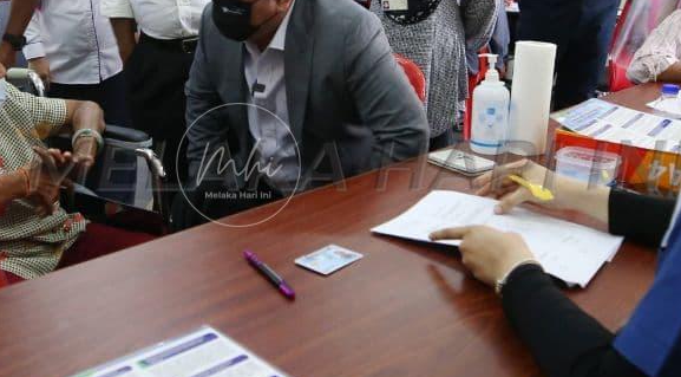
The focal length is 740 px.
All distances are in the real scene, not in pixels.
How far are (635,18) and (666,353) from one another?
67 cm

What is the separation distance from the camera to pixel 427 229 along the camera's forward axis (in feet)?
4.32

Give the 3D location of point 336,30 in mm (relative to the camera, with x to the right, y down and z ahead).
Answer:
(-12, -375, 1750)

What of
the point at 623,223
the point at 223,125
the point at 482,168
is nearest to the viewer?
the point at 623,223

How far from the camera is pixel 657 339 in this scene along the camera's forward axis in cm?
78

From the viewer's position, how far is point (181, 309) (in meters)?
1.03

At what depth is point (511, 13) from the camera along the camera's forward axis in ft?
16.8

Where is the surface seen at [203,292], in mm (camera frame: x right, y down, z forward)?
(-203, 151, 1082)

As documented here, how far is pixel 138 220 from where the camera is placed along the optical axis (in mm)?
2023

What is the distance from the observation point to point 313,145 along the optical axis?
5.99 feet

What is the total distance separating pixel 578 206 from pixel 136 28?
6.02 ft

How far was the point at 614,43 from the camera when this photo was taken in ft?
4.43

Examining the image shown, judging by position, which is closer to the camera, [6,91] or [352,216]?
[352,216]

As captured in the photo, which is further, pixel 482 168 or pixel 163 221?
pixel 163 221

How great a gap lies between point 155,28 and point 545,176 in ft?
4.87

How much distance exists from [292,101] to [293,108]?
2 cm

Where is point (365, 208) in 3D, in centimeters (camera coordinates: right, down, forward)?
(4, 4, 143)

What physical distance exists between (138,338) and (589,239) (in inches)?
30.2

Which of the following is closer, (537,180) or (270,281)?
(270,281)

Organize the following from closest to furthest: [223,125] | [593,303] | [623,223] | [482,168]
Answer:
[593,303] < [623,223] < [482,168] < [223,125]

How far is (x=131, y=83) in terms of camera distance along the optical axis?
2468 mm

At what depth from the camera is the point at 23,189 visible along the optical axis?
60.2 inches

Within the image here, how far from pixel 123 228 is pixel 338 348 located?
1.19 meters
